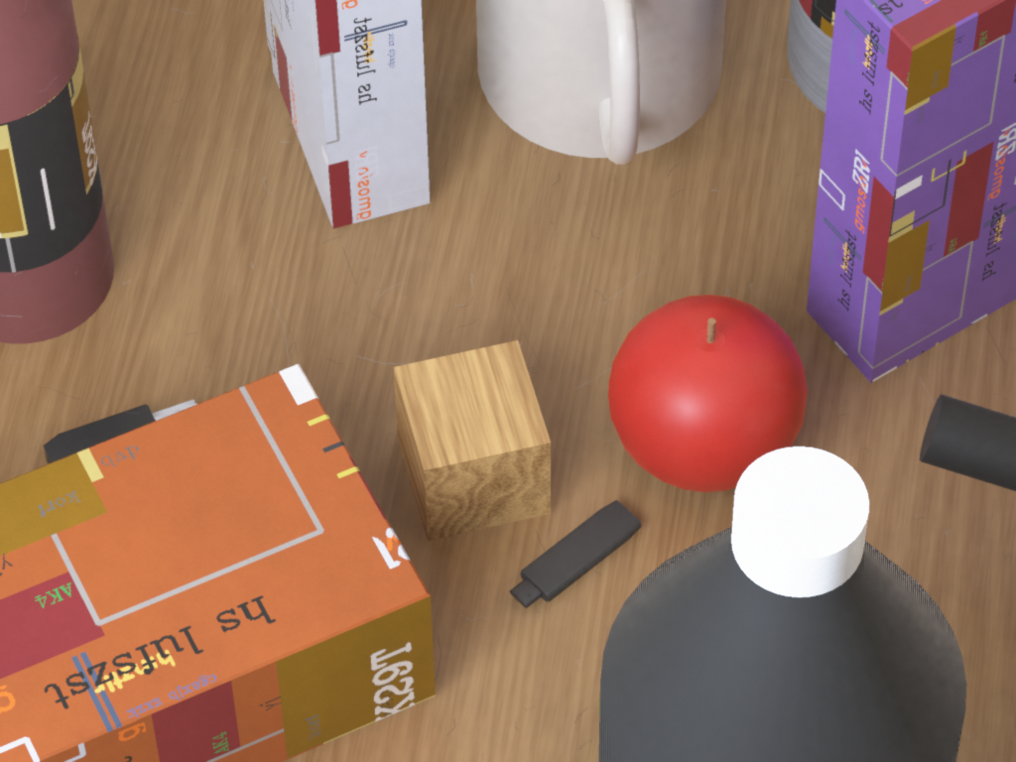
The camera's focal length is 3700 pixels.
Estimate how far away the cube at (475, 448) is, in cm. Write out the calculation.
Real size ≈ 5.7 cm
Endpoints: (455, 354), (493, 526)
Size in pixels = sqrt((493 - 455)^2 + (526 - 354)^2) = 176 px
Depth = focal length * real size / size in pixels = 3700 * 5.7 / 176 = 119.8 cm
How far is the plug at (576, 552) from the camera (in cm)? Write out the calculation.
Real size ≈ 4.8 cm
Endpoints: (516, 600), (629, 512)
Size in pixels = sqrt((629 - 516)^2 + (600 - 512)^2) = 143 px
Depth = focal length * real size / size in pixels = 3700 * 4.8 / 143 = 124.2 cm
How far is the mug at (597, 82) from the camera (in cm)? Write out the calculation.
Real size ≈ 8.3 cm
Endpoints: (480, 82), (718, 82)
Size in pixels = 718 - 480 = 238 px
Depth = focal length * real size / size in pixels = 3700 * 8.3 / 238 = 129.0 cm
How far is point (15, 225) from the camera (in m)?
1.183
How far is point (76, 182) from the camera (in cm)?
118.6
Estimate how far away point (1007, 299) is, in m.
1.237
